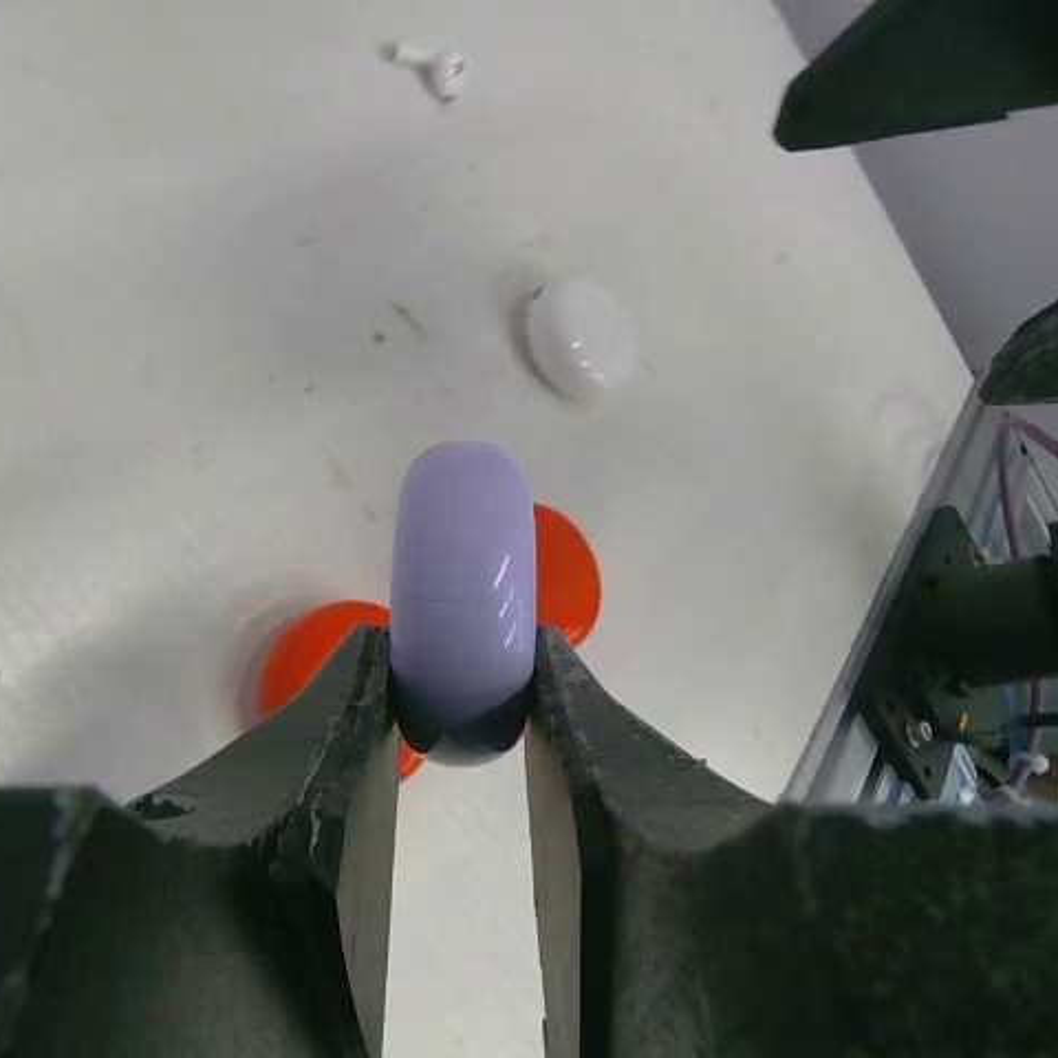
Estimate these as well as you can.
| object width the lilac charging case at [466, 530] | 2 cm |
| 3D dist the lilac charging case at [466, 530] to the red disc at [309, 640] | 11 cm |
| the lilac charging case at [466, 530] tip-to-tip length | 4 cm |
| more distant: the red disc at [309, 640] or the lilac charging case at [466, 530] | The red disc |
